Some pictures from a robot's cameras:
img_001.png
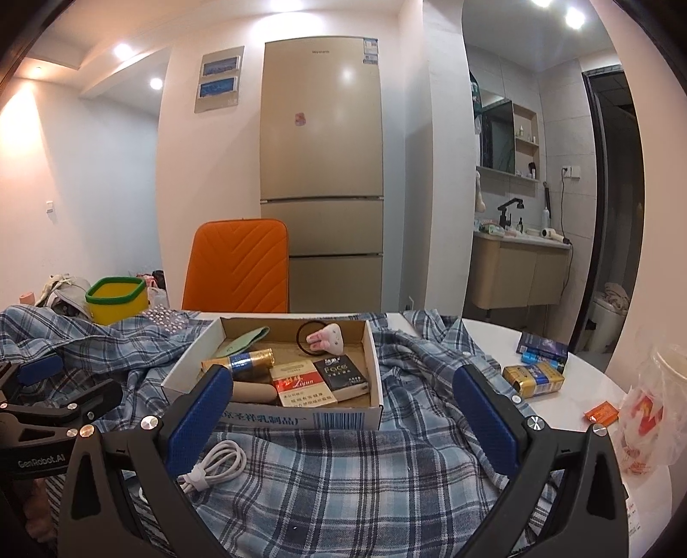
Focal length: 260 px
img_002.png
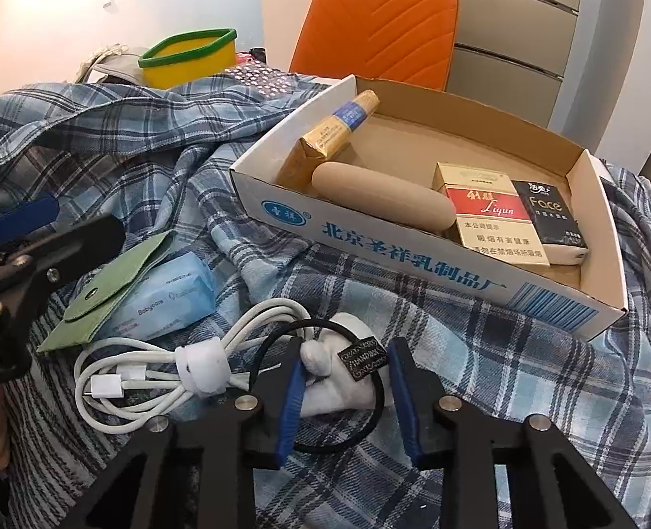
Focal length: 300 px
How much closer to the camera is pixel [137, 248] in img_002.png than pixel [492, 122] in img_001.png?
1.16 m
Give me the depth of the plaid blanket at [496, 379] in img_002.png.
0.12 m
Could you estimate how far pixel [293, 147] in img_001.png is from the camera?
0.95 m
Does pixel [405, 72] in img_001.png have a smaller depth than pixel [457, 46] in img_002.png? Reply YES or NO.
NO
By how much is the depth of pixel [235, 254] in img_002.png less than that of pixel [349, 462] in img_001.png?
0.05 m
